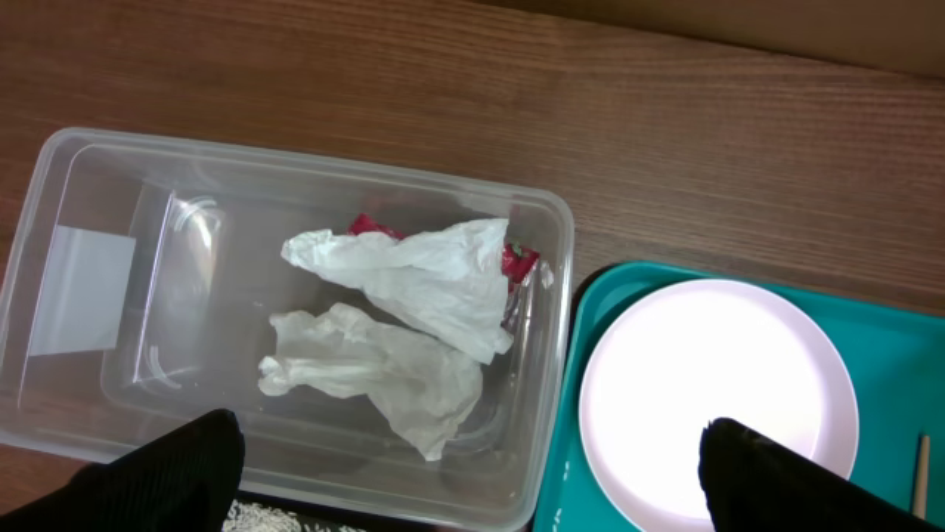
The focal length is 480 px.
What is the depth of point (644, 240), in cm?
36.2
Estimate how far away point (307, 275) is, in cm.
36.9
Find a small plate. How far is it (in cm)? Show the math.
Pixel: (713, 352)
Endpoints: (584, 448), (836, 351)
Apparent size = √((836 − 584)² + (448 − 351)²) = 270 px
Real size ≈ 18.5 cm
Distance = focal length × real size ÷ apparent size = 480 × 18.5 ÷ 270 = 32.9 cm
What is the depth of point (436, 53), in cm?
38.3
